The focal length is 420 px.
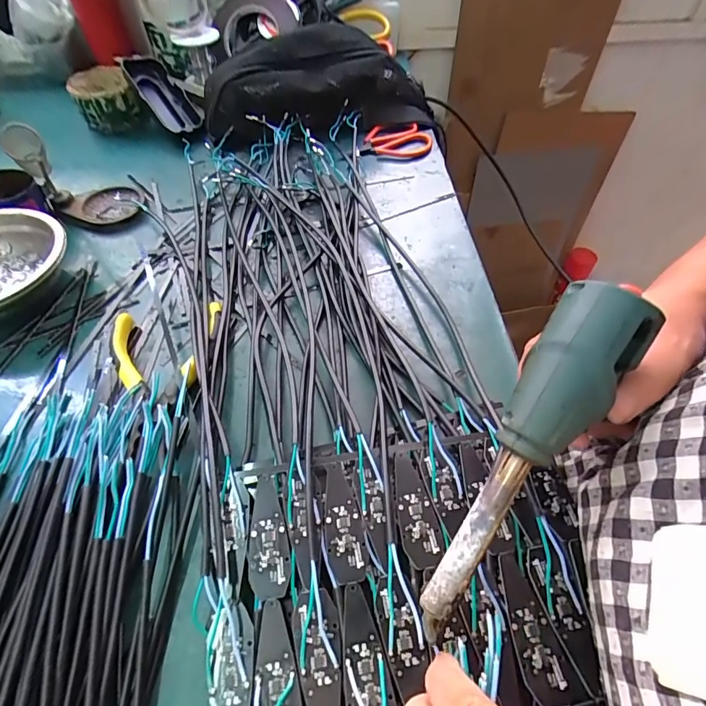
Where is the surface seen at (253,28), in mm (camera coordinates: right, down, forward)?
(-138, -450, 586)

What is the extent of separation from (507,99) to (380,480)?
0.837 metres

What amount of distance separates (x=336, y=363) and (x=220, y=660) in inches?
8.10

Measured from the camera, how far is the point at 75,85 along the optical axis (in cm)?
52.7

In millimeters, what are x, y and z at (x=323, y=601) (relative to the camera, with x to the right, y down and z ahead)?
(-16, 133, 226)

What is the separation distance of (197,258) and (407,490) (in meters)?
0.297

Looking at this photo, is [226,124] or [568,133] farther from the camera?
[568,133]

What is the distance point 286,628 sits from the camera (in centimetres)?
21.9

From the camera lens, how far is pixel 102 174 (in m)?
0.488

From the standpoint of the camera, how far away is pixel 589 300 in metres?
0.190

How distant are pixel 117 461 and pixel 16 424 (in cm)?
9.9

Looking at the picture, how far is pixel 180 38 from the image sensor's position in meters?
0.565

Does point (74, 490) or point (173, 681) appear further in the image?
point (74, 490)

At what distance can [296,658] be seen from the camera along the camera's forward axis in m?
0.212

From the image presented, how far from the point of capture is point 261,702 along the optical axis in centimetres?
20.2

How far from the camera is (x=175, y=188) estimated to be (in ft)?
1.547

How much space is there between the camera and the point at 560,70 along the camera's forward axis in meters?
0.652

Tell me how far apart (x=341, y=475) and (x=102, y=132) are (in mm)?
542

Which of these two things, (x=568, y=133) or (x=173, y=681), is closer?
(x=173, y=681)

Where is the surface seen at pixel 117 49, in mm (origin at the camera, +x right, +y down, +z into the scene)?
(-350, -452, 628)

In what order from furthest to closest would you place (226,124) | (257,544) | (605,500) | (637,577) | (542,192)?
(542,192) → (226,124) → (257,544) → (605,500) → (637,577)

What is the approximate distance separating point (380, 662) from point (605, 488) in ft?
0.470

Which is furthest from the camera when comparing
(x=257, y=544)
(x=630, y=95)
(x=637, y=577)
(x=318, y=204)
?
(x=630, y=95)
